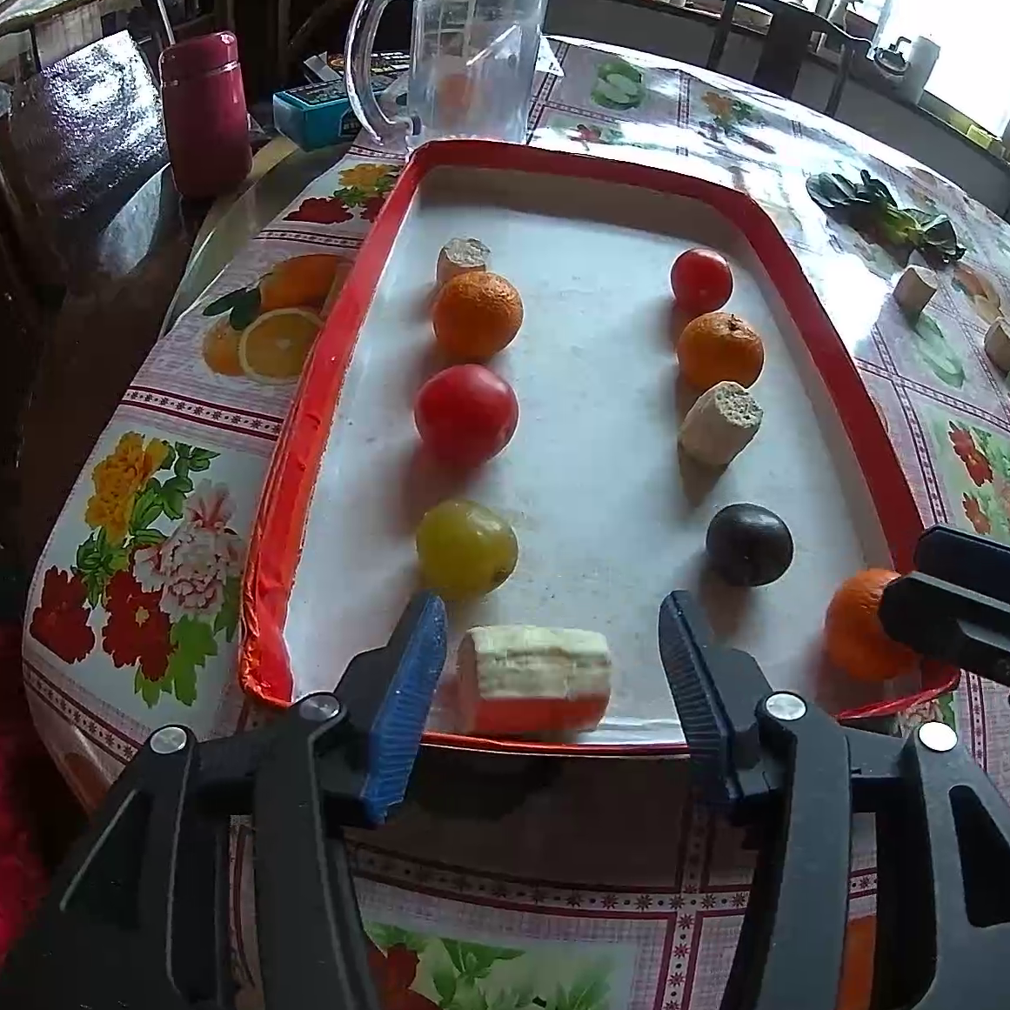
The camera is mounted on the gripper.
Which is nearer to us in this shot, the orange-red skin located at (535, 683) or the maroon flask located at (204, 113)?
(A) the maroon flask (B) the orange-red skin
B
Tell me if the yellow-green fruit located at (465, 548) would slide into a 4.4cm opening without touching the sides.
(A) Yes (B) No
A
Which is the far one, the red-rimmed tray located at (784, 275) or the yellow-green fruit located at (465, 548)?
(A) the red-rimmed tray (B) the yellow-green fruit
A
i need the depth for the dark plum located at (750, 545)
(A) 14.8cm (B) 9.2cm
A
